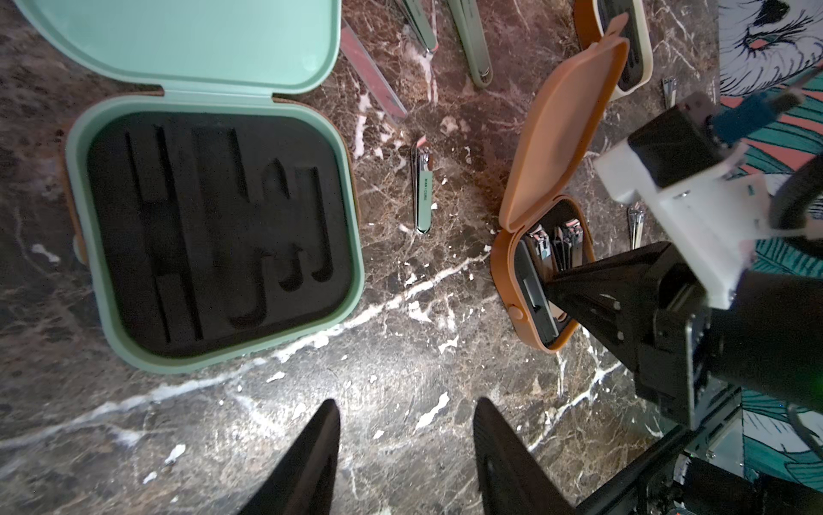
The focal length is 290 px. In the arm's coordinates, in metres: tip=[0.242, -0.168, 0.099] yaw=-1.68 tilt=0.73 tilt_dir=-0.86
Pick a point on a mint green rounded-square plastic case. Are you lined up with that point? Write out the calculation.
Mint green rounded-square plastic case: at (356, 268)
Going straight down, the gripper lands at: (328, 348)
Error right in the image ~ 0.010 m
Error up in the image ~ 0.044 m
Image right, in the arm's axes = (cos(yaw), sin(yaw)) = (cos(-1.68), sin(-1.68)) = (-0.109, -0.994)
Image up, in the arm's axes = (-sin(yaw), cos(yaw)) = (0.994, -0.109)
Move = error right * image right + error up * image up = 0.010 * (-0.109, -0.994) + 0.044 * (0.994, -0.109) = (0.043, -0.015) m
Target = tip + move = (0.242, -0.168) + (0.043, -0.015) = (0.285, -0.183) m
Distance to move = sqrt(0.043**2 + (-0.015)**2) = 0.046 m
Lined up (within 0.02 m)? 0.046 >= 0.02, so no
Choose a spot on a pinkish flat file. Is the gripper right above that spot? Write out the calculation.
Pinkish flat file: at (375, 75)
Going straight down, the gripper lands at: (328, 348)
Error right in the image ~ 0.028 m
Error up in the image ~ 0.159 m
Image right, in the arm's axes = (cos(yaw), sin(yaw)) = (cos(-1.68), sin(-1.68)) = (-0.109, -0.994)
Image up, in the arm's axes = (-sin(yaw), cos(yaw)) = (0.994, -0.109)
Move = error right * image right + error up * image up = 0.028 * (-0.109, -0.994) + 0.159 * (0.994, -0.109) = (0.155, -0.045) m
Target = tip + move = (0.242, -0.168) + (0.155, -0.045) = (0.397, -0.213) m
Distance to move = sqrt(0.155**2 + (-0.045)**2) = 0.161 m
Lined up (within 0.02 m)? 0.161 >= 0.02, so no
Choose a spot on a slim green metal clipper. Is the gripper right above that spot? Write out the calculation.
Slim green metal clipper: at (422, 192)
Going straight down, the gripper lands at: (328, 348)
Error right in the image ~ 0.059 m
Error up in the image ~ 0.091 m
Image right, in the arm's axes = (cos(yaw), sin(yaw)) = (cos(-1.68), sin(-1.68)) = (-0.109, -0.994)
Image up, in the arm's axes = (-sin(yaw), cos(yaw)) = (0.994, -0.109)
Move = error right * image right + error up * image up = 0.059 * (-0.109, -0.994) + 0.091 * (0.994, -0.109) = (0.084, -0.069) m
Target = tip + move = (0.242, -0.168) + (0.084, -0.069) = (0.326, -0.237) m
Distance to move = sqrt(0.084**2 + (-0.069)**2) = 0.109 m
Lined up (within 0.02 m)? 0.109 >= 0.02, so no
